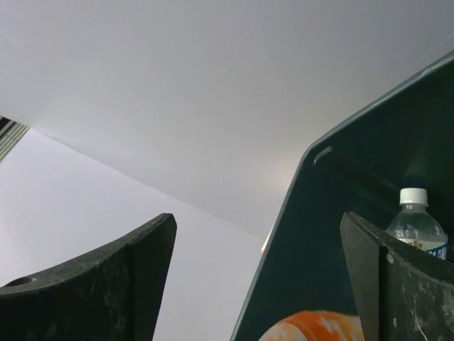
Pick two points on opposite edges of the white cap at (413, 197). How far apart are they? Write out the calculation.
Actual span ≈ 3.1 cm
Edges: (400, 197), (427, 197)
Span in the image = 427 - 400 = 27 px
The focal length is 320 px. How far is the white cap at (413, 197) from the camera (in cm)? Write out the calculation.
Distance = focal length · actual span / span in the image = 320 · 3.1 / 27 = 36.7 cm
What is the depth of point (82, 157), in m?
1.035
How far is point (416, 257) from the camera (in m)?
0.089
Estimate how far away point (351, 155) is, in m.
0.386
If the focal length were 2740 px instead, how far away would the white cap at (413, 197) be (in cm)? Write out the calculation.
Distance = focal length · actual span / span in the image = 2740 · 3.1 / 27 = 314.6 cm
